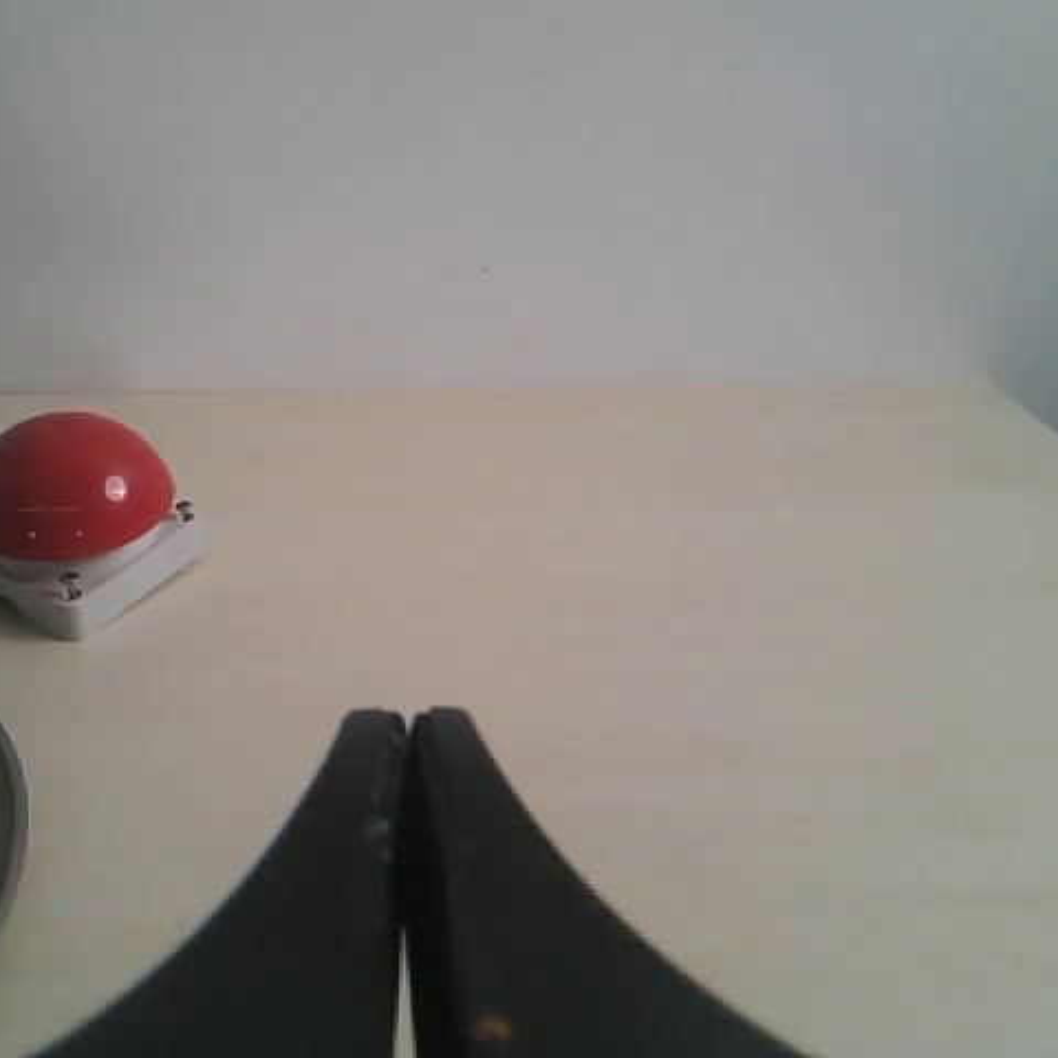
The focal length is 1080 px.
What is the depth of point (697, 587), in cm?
48.6
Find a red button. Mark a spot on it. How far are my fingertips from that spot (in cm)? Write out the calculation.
Where the fingertips would meet: at (397, 778), depth ≈ 12.0 cm
Red button: at (65, 486), depth ≈ 44.1 cm
Forward = object depth - fingertip depth = 44.1 - 12.0 = 32.1 cm
Right of the fingertips ≈ -13.6 cm
Down from the fingertips ≈ -3.3 cm
Straight-line distance = sqrt(forward^2 + right^2 + down^2) = sqrt(32.1^2 + (-13.6)^2 + (-3.3)^2) = 35.0 cm
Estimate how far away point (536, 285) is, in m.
0.65
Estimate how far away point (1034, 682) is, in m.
0.43
